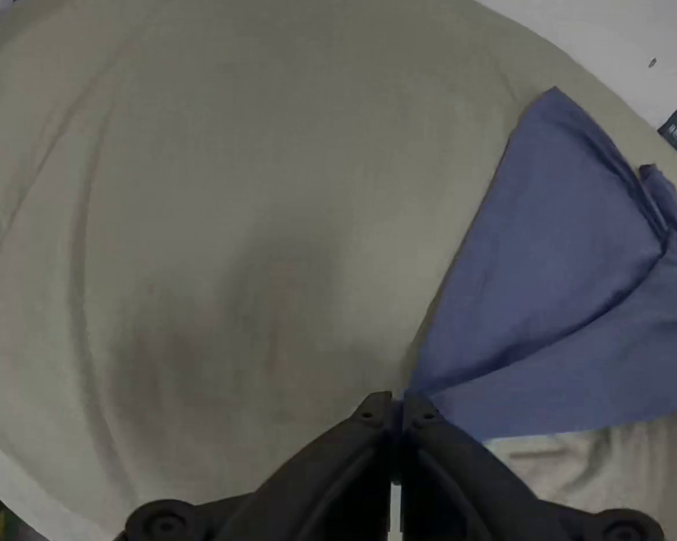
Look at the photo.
- What is the range offset of the point at <324, 56> behind the point at <205, 124>?
A. 6 cm B. 4 cm C. 10 cm
- A
- how far apart the point at <324, 56> and the point at <510, 59>
A. 35 cm B. 12 cm C. 20 cm
- A
- please estimate depth for the point at <510, 59>
A. 298 cm B. 40 cm C. 152 cm D. 78 cm
- B
- depth of the point at <240, 250>
A. 16 cm B. 4 cm C. 32 cm D. 8 cm
- A
